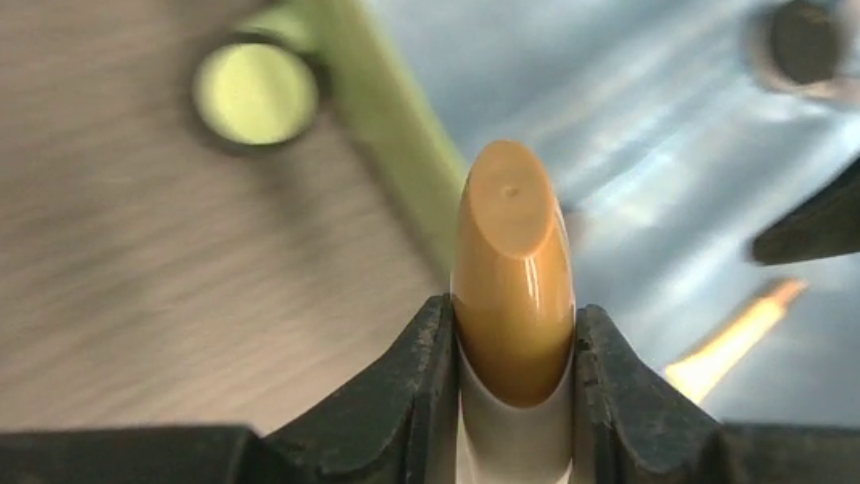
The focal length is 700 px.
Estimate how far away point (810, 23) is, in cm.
49.1
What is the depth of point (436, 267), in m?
0.394
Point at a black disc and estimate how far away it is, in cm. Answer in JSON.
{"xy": [801, 29], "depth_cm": 49.0}
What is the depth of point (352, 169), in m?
0.376
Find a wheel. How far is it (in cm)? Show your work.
Pixel: (256, 89)
Endpoints: (192, 93), (319, 93)
Span in pixels = 319 - 192 = 127 px
True span: about 5.4 cm
Distance = focal length * true span / span in pixels = 700 * 5.4 / 127 = 29.8 cm
